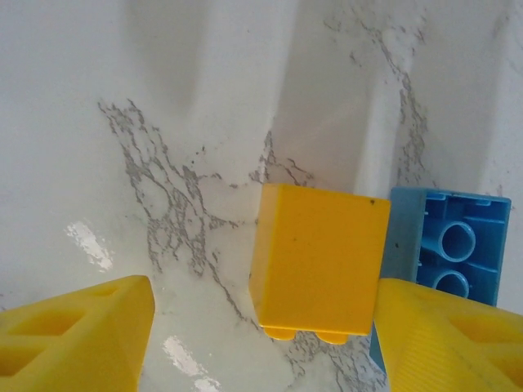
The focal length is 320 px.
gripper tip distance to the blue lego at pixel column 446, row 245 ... 6.4 centimetres
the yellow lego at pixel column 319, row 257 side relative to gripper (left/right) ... Right
